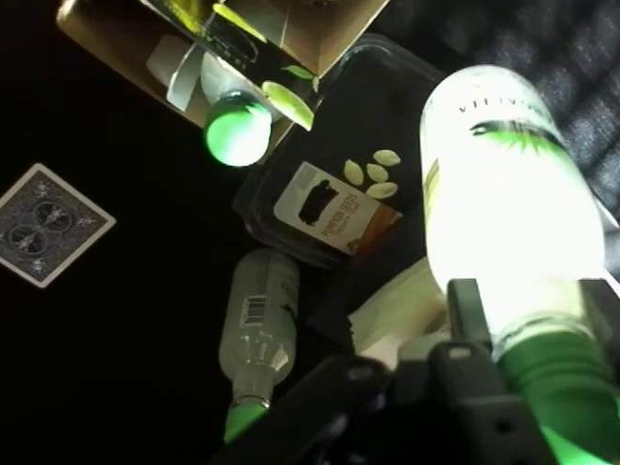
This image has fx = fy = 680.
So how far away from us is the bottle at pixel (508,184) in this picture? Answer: 167 mm.
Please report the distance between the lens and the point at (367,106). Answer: 458 mm.
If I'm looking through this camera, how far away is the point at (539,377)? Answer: 125 mm.
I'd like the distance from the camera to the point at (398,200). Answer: 498 mm.
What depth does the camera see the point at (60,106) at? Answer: 478 mm.
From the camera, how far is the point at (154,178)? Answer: 503 mm.
